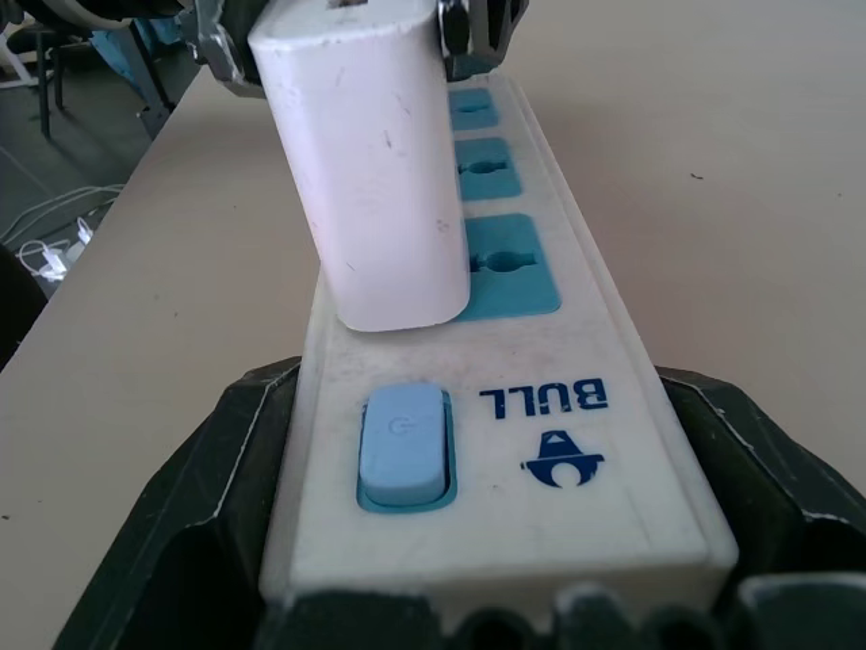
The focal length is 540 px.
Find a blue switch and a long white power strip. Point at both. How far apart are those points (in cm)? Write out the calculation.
Blue switch: at (403, 439), depth: about 7.0 cm
Long white power strip: at (582, 484), depth: about 6.6 cm
Difference in the image plane: about 2.3 cm
Depth difference = 7.0 - 6.6 = 0.4 cm
Total distance = sqrt(difference in the image plane^2 + depth difference^2) = sqrt(2.3^2 + 0.4^2) = 2.3 cm
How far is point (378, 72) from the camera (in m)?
0.065
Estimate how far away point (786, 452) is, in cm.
6.4
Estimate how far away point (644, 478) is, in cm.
6.6
